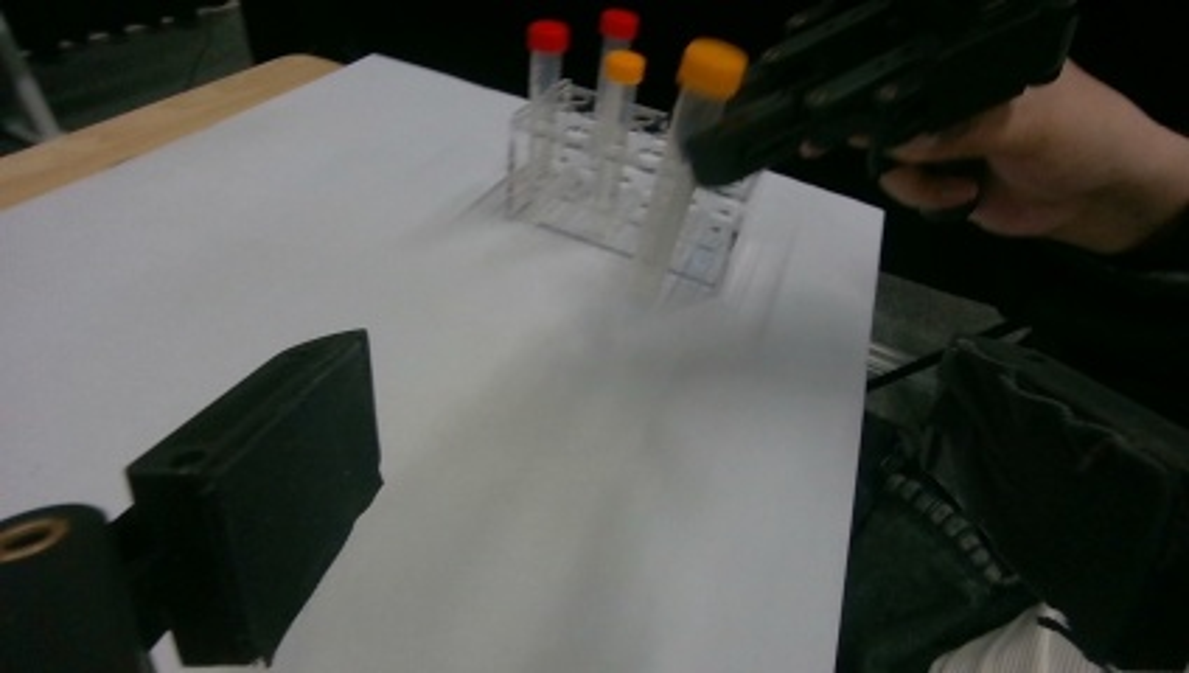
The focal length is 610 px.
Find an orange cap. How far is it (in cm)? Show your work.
Position in the image: (716, 60)
Endpoints: (682, 58), (741, 77)
Size in the image = √((741 − 682)² + (77 − 58)²) = 62 px
Physical size ≈ 2.1 cm
Depth = focal length × physical size / size in the image = 610 × 2.1 / 62 = 20.7 cm
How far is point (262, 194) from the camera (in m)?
0.406
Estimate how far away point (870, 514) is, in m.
0.339
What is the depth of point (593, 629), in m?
0.229
